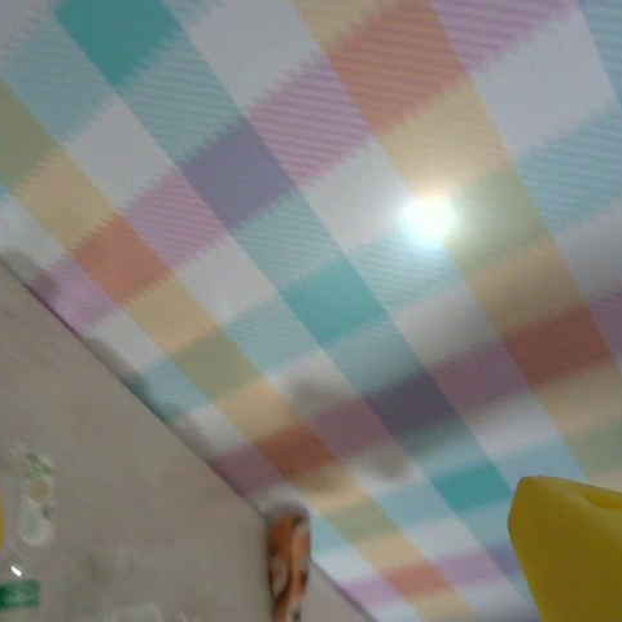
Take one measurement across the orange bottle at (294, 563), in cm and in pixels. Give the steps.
True span ≈ 6.4 cm
Endpoints: (267, 563), (311, 563)
Apparent span = 311 − 267 = 44 px
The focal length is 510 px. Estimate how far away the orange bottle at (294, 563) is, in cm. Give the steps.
Distance = focal length × true span / apparent span = 510 × 6.4 / 44 = 74.2 cm
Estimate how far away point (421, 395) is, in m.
0.620
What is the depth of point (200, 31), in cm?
44.1
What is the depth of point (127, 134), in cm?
50.1
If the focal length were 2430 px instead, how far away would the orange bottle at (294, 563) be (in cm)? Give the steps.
Distance = focal length × true span / apparent span = 2430 × 6.4 / 44 = 353.5 cm
